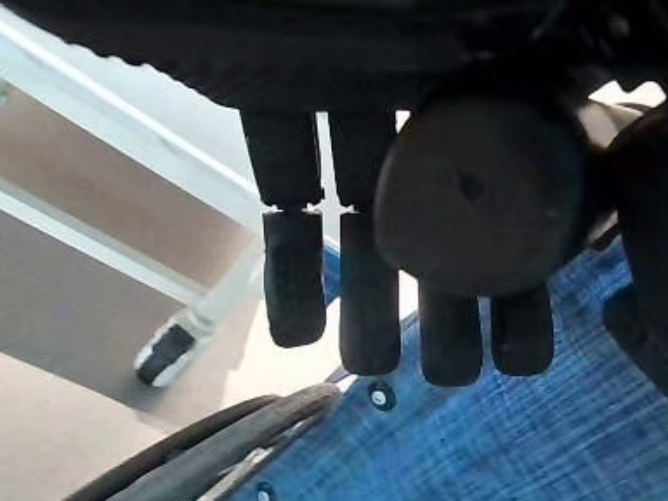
(1) Say whether the spot at pixel [599, 312] is located less than 20 centimeters from the camera that shot this.
Solution: yes
(2) Find the distance between the spot at pixel [422, 186] and the camera. In centimeters, please. A rough figure will do. Digits only.
Solution: 7
(3) I wonder if the spot at pixel [441, 37] is further away from the camera than the spot at pixel [382, 212].
Solution: no
(4) Give me the range from the camera to the spot at pixel [634, 385]. In centimeters, please. A rough figure will do. Digits only.
Solution: 11
